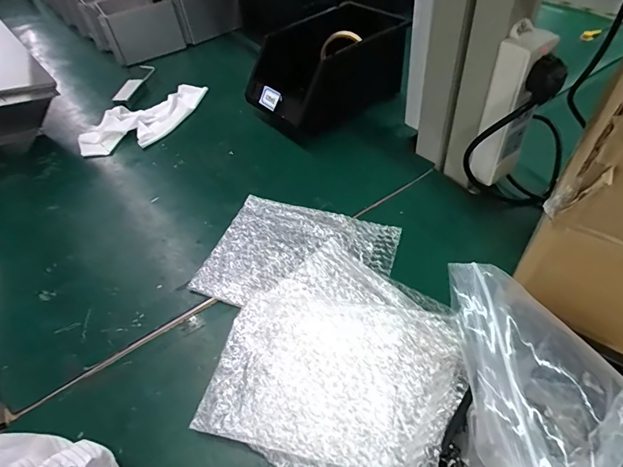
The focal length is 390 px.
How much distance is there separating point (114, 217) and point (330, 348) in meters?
0.365

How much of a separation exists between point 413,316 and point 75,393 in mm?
337

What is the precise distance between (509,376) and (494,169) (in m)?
0.306

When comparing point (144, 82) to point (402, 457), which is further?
point (144, 82)

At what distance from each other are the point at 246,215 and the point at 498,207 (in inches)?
13.13

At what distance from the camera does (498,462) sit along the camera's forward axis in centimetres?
23.8

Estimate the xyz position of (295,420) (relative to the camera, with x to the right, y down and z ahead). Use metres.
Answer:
(-0.014, 0.161, 0.340)

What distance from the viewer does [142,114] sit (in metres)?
0.705

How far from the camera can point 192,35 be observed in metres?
0.946

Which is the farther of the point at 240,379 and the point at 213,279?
the point at 213,279

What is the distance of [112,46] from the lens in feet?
2.957

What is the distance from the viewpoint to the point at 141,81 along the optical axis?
31.02 inches

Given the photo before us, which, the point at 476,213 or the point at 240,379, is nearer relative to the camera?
the point at 240,379

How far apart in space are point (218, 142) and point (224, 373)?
411 mm

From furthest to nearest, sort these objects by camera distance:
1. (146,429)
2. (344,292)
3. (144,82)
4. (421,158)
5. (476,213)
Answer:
(144,82) → (421,158) → (476,213) → (344,292) → (146,429)

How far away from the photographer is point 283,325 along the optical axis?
0.402 metres

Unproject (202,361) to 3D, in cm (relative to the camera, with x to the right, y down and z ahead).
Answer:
(-11.2, 13.1, 40.4)

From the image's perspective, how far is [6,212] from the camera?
57.5 cm

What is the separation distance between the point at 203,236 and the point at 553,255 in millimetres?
388

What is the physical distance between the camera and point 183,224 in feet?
1.758

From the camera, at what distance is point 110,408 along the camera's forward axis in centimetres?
37.7

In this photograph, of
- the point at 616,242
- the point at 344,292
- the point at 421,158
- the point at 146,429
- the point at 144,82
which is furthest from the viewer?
the point at 144,82

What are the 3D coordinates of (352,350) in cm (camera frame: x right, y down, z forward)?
(3.8, 10.8, 36.4)
